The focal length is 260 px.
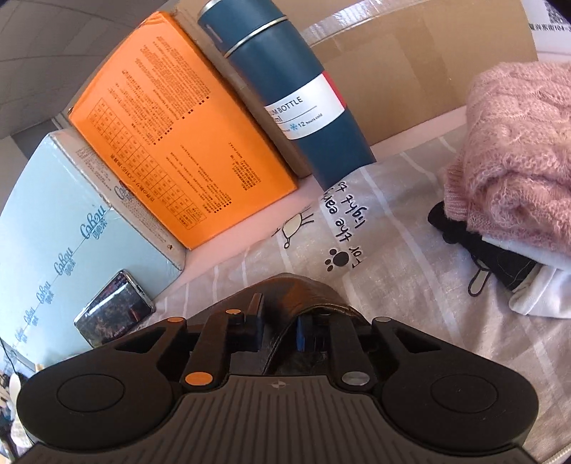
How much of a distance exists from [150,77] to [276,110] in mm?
166

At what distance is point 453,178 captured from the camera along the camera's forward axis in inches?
4.36

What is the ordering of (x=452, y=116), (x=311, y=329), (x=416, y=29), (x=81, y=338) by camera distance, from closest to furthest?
1. (x=311, y=329)
2. (x=416, y=29)
3. (x=452, y=116)
4. (x=81, y=338)

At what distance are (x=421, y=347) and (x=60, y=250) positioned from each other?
41.5 centimetres

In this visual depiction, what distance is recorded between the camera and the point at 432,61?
214 millimetres

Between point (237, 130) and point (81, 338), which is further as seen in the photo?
point (81, 338)

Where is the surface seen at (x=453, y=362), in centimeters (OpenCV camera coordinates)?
(4.9, 3.4, 5.5)

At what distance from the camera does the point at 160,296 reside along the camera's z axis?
1.148 ft

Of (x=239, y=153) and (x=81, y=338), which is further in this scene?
(x=81, y=338)

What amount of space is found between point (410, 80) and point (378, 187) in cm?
15.6

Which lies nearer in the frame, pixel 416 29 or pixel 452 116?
pixel 416 29

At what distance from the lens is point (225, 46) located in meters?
0.173

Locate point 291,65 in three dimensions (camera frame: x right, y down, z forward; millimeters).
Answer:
(11, -136, 180)

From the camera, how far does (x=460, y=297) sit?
0.113 meters

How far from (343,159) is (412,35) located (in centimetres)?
17.5

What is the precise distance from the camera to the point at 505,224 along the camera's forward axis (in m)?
0.080

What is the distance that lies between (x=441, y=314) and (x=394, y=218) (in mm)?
83

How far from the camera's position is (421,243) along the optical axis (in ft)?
0.474

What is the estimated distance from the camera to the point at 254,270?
0.790ft

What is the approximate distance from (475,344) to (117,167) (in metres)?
0.412

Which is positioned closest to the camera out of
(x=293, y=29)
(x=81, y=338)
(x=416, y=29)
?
(x=293, y=29)

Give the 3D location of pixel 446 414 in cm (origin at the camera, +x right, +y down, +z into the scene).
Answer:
(3.6, 3.8, 3.9)

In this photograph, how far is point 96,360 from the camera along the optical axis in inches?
2.14
